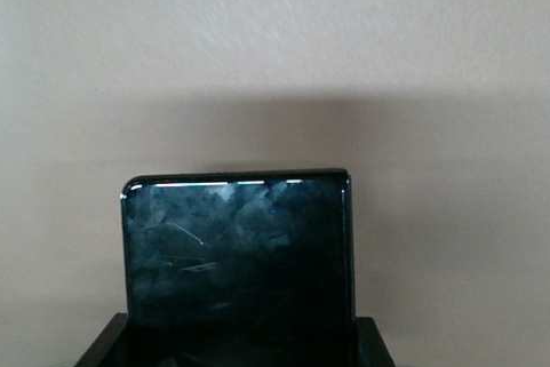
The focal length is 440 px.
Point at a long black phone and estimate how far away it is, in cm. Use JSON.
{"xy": [239, 257], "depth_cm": 13.5}
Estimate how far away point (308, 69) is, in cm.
18.6
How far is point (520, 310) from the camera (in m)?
0.202
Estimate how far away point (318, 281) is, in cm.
13.5
